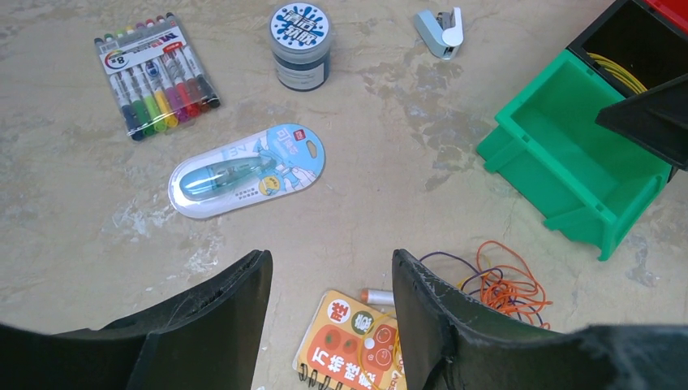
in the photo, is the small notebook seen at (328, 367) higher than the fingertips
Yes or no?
No.
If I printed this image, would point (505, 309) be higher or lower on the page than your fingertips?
Lower.
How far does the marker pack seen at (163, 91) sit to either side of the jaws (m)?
Left by 0.198 metres.
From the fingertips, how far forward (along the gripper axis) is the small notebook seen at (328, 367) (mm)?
19 millimetres.
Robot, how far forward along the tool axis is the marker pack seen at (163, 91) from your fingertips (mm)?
265 millimetres.
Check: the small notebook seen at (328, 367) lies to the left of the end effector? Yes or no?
Yes.
